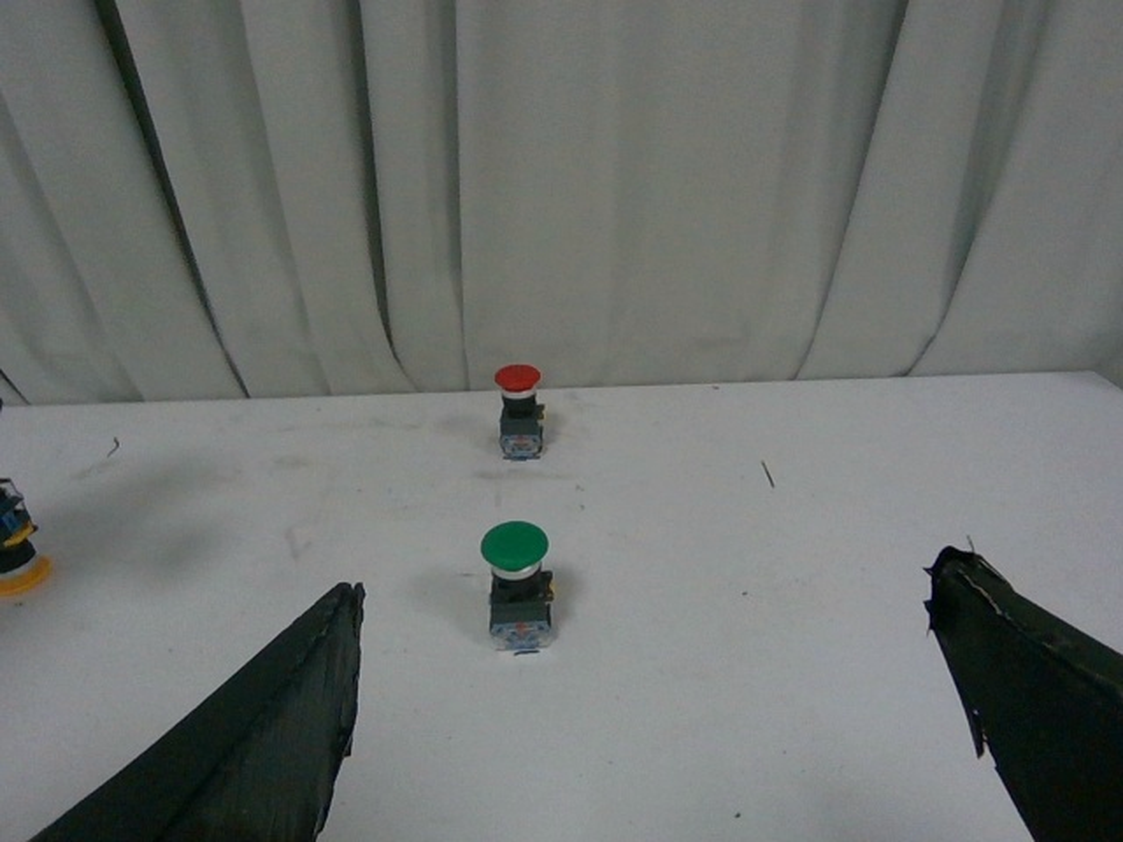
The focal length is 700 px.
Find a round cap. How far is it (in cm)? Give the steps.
Pixel: (513, 544)
Endpoints: (481, 549), (546, 549)
Apparent size = 546 − 481 = 65 px
Physical size ≈ 3.6 cm
Depth = focal length × physical size ÷ apparent size = 700 × 3.6 ÷ 65 = 38.8 cm
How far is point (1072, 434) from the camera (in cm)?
61.5
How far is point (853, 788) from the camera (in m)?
0.343
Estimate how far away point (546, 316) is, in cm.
66.1
